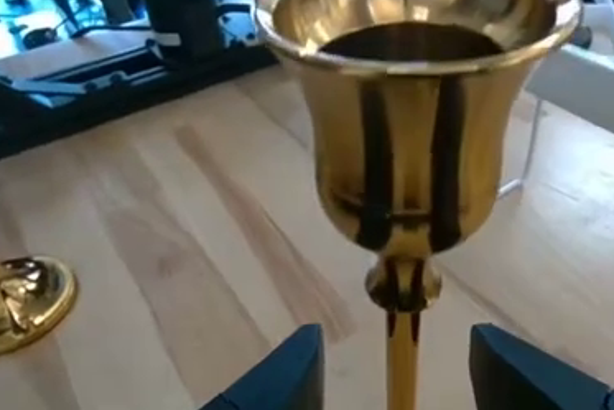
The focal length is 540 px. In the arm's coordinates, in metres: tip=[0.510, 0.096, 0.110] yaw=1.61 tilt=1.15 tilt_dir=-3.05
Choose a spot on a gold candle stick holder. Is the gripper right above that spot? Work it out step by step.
Gold candle stick holder: at (410, 45)
Going straight down, the gripper lands at: (410, 354)
Offset right in the image ≈ 0.003 m
Offset up in the image ≈ 0.004 m
Image right, in the arm's axes = (cos(yaw), sin(yaw)) = (cos(1.61), sin(1.61)) = (-0.039, 0.999)
Image up, in the arm's axes = (-sin(yaw), cos(yaw)) = (-0.999, -0.039)
Move = offset right × image right + offset up × image up = 0.003 × (-0.039, 0.999) + 0.004 × (-0.999, -0.039) = (-0.004, 0.003) m
Goal = tip + move = (0.510, 0.096) + (-0.004, 0.003) = (0.506, 0.099) m
Distance to move = √((-0.004)² + 0.003²) = 0.005 m
Lined up (within 0.02 m)? 0.005 < 0.02, so yes
